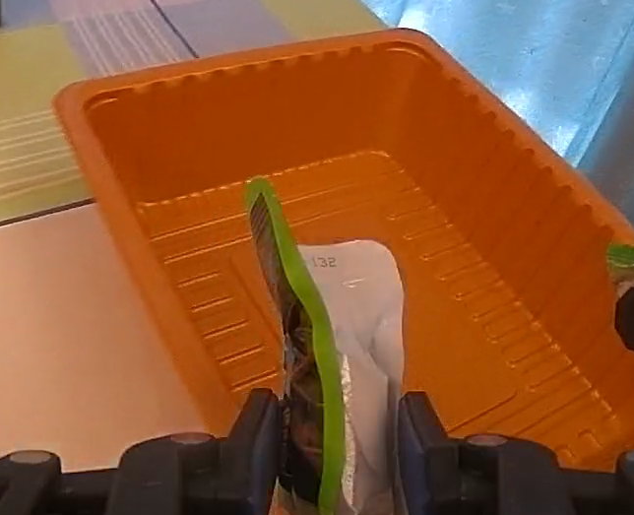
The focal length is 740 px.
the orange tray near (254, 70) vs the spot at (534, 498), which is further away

the orange tray near (254, 70)

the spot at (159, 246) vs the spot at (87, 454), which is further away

the spot at (159, 246)

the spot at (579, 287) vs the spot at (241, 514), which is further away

the spot at (579, 287)

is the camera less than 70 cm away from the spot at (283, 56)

yes

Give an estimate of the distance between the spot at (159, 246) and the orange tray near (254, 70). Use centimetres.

9.8 cm

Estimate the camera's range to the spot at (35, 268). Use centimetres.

32.6 cm

